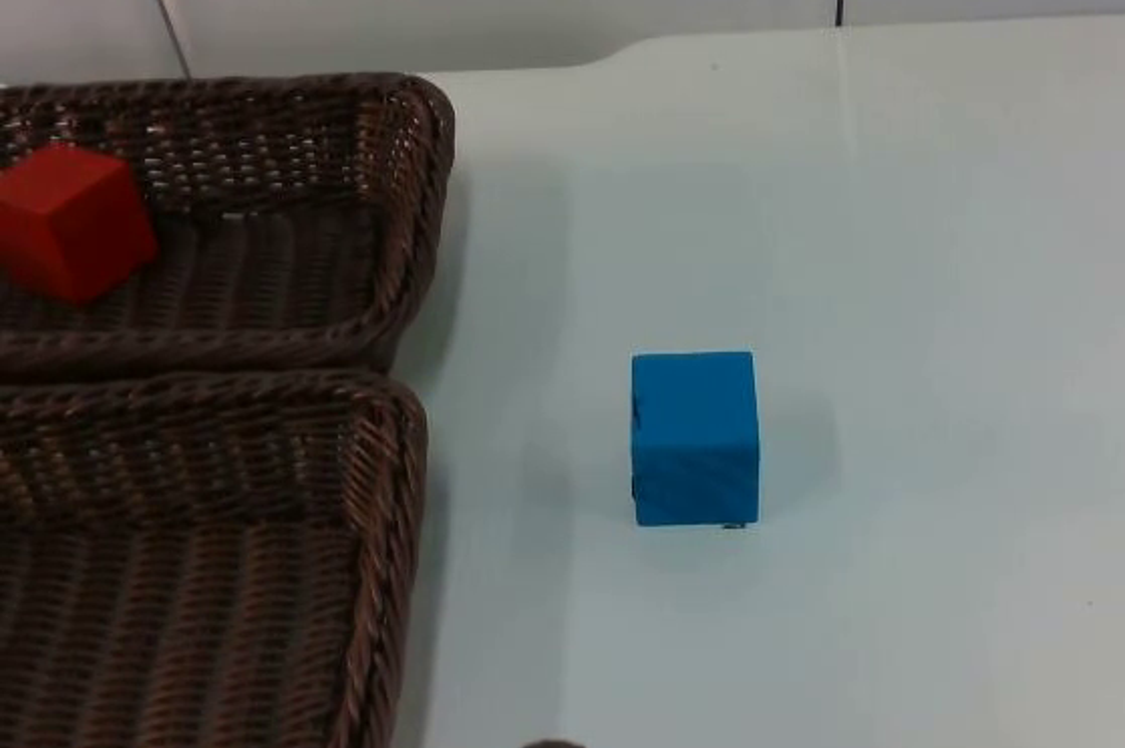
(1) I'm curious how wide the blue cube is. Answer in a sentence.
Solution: From the image, the width of the blue cube is estimated at 48 millimetres.
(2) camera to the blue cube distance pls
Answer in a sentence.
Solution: The camera depth at the blue cube is 453 millimetres.
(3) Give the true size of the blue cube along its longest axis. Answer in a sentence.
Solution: Judging from the image, the blue cube is about 68 millimetres long.
